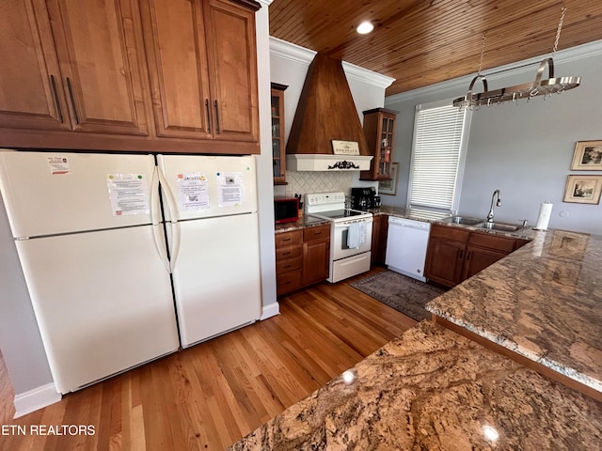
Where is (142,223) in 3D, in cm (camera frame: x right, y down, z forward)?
(-111, -2, 174)

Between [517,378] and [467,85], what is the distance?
409 cm

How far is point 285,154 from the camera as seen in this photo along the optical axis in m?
3.08

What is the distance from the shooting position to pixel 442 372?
818 mm

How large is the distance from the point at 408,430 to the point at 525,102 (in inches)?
158

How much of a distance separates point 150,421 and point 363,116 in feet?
13.8

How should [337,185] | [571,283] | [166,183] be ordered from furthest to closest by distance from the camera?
1. [337,185]
2. [166,183]
3. [571,283]

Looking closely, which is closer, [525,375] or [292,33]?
[525,375]

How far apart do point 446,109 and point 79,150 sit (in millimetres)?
4421

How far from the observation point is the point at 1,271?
4.71ft

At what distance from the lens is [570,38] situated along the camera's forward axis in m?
2.47

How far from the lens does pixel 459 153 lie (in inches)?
145

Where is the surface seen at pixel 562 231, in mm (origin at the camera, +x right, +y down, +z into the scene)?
(2708, 63, 2572)

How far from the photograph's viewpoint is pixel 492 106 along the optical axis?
10.8ft

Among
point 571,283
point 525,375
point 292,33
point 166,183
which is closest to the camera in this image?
point 525,375

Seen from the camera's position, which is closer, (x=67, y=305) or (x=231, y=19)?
(x=67, y=305)

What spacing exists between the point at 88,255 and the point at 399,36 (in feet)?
10.9

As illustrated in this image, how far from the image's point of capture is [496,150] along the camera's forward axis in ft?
10.9

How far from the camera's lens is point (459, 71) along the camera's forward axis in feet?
11.1

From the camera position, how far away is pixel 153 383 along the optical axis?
181 centimetres

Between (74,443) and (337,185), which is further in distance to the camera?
(337,185)

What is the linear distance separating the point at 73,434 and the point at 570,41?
527cm

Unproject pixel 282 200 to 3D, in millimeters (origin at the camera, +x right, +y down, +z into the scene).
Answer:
(-214, -291, 2900)
